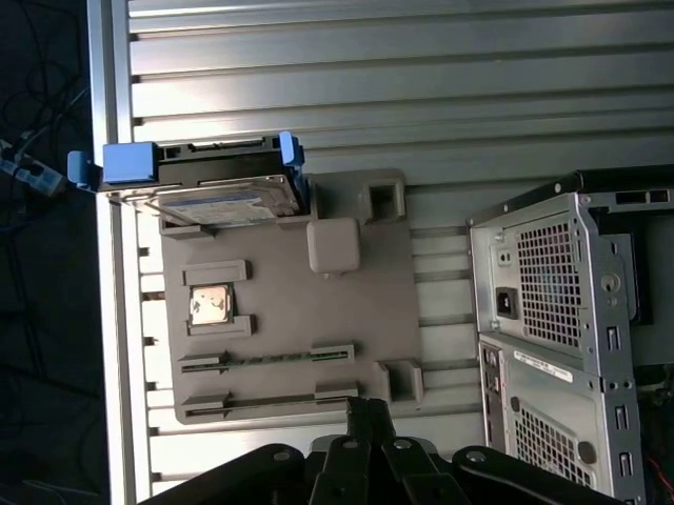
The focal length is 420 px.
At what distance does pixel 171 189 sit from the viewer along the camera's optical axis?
0.741 ft

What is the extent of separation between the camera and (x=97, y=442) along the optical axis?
1.157 meters

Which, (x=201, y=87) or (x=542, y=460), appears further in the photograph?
(x=201, y=87)

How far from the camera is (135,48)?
37.8 cm

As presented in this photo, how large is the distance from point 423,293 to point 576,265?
0.554 feet

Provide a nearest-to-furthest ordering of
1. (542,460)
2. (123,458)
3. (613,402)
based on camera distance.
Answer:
1. (613,402)
2. (542,460)
3. (123,458)

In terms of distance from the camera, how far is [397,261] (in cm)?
36.7

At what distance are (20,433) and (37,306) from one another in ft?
1.164

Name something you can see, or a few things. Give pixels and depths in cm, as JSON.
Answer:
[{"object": "small chip", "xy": [210, 306], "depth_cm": 35.2}, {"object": "disk", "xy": [228, 198], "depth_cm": 25.1}, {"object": "computer case", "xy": [569, 315], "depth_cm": 24.5}, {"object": "grey fixture plate", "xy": [283, 338], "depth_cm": 36.2}]

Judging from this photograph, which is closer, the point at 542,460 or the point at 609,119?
the point at 542,460

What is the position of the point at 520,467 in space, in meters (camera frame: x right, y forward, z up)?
(0.045, 0.100, -0.051)

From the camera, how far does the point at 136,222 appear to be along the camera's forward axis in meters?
0.371

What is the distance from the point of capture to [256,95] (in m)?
0.377

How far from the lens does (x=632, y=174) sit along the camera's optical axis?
0.205 metres

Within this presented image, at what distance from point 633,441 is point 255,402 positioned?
26.8 cm

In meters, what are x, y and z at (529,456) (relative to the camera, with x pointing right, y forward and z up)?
(0.130, 0.279, -0.134)

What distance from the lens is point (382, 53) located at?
37.9cm

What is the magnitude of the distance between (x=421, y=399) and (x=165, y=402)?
0.728ft
